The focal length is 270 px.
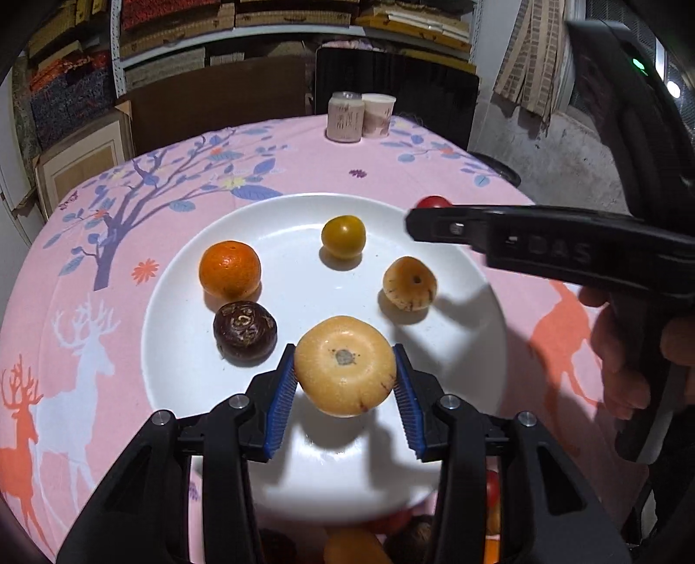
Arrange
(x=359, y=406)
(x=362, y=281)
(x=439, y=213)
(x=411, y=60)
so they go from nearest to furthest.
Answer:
(x=359, y=406) < (x=439, y=213) < (x=362, y=281) < (x=411, y=60)

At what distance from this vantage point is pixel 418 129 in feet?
1.712

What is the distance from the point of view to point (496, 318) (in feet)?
0.582

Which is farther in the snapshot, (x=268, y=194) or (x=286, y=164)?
(x=286, y=164)

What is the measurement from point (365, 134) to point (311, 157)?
0.156m

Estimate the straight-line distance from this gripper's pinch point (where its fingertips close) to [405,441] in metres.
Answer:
0.074

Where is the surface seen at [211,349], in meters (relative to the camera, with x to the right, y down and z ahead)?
(-0.093, 0.045, 0.168)

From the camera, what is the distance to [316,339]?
10.5cm

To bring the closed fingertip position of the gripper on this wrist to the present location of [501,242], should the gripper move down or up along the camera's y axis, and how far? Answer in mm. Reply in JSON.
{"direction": "up", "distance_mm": 48}

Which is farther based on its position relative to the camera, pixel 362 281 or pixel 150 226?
pixel 150 226

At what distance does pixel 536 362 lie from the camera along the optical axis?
18.7 cm

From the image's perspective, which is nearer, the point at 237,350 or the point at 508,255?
the point at 508,255

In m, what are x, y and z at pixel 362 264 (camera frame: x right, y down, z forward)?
(0.017, -0.019, 0.233)

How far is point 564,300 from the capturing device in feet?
0.771

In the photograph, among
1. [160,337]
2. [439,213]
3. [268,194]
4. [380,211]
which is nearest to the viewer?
[439,213]

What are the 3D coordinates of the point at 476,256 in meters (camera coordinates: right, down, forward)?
(0.146, -0.033, 0.267)

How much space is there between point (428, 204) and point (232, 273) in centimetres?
13.3

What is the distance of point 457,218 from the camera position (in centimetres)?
10.7

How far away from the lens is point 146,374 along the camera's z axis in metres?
0.122

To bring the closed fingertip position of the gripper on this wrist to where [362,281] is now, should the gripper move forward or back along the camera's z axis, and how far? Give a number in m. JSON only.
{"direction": "forward", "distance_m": 0.091}

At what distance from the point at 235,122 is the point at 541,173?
1.605m

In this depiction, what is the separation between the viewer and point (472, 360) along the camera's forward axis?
173 mm

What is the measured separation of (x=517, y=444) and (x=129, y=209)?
0.448 metres

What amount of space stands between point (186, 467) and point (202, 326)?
0.134 meters

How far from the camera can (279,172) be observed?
35.0 centimetres

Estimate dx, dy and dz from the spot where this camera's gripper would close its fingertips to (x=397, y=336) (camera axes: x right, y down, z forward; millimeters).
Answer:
(40, 3, 61)

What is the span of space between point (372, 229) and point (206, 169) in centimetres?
29.6
